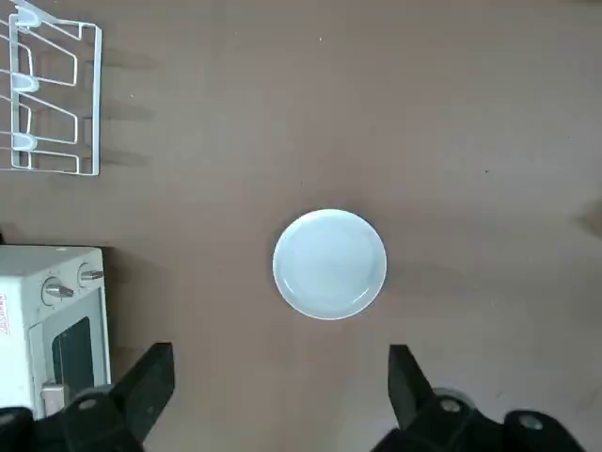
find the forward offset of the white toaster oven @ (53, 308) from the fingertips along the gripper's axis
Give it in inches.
11.6 inches

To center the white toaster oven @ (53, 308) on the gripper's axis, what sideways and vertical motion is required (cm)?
31.8 centimeters to the left; 8.7 centimeters down

